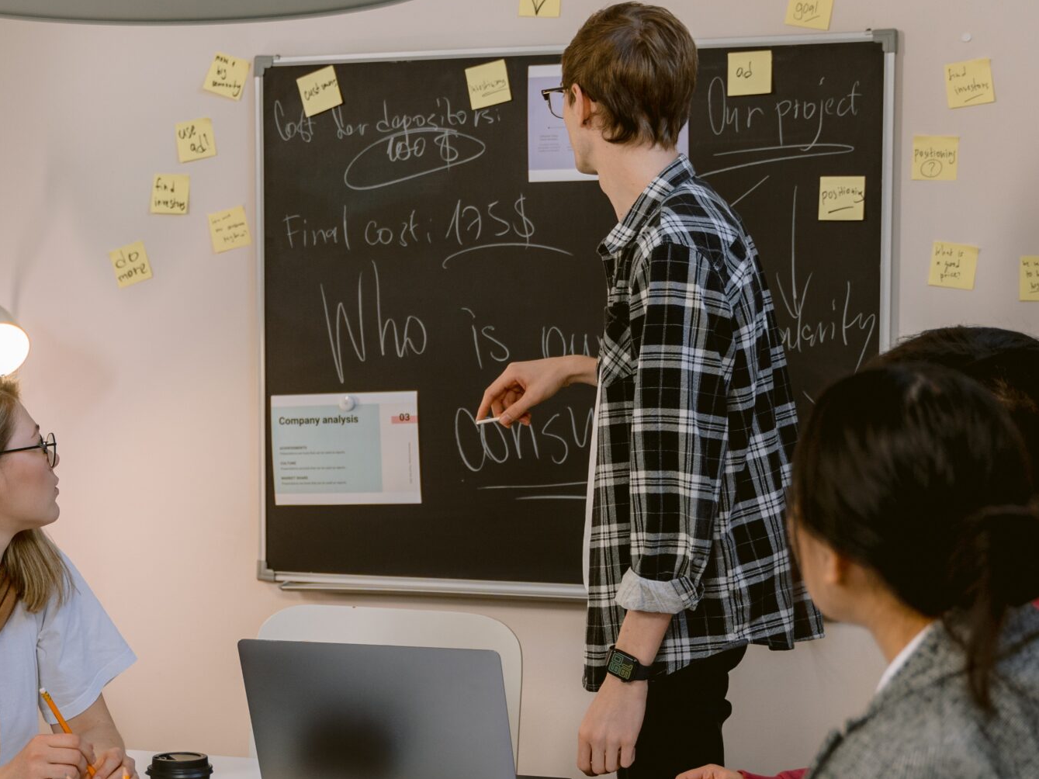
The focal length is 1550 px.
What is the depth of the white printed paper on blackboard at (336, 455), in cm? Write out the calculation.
Edges: (271, 447), (418, 447)
Physical size ≈ 31.0 cm
Apparent size = 418 - 271 = 147 px
Depth = focal length × physical size / apparent size = 1550 × 31.0 / 147 = 326.9 cm
